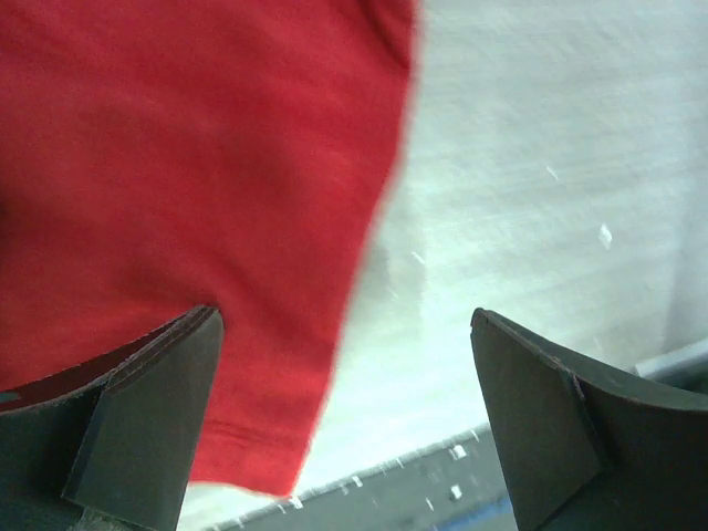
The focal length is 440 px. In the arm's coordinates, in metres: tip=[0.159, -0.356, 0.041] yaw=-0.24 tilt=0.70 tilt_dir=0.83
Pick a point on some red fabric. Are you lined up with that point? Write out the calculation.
Red fabric: pixel (197, 149)
Going straight down, the gripper lands at: (323, 299)
Offset right in the picture ≈ -0.042 m
Offset up in the picture ≈ 0.057 m
Picture right, in the arm's axes = (cos(yaw), sin(yaw)) = (cos(-0.24), sin(-0.24)) = (0.971, -0.238)
Picture up, in the arm's axes = (-sin(yaw), cos(yaw)) = (0.238, 0.971)
Move = offset right × picture right + offset up × picture up = -0.042 × (0.971, -0.238) + 0.057 × (0.238, 0.971) = (-0.027, 0.065) m
Target = tip + move = (0.159, -0.356) + (-0.027, 0.065) = (0.132, -0.291) m
Length of the move = √((-0.027)² + 0.065²) = 0.070 m
Lined up (within 0.02 m)? 0.070 ≥ 0.02, so no
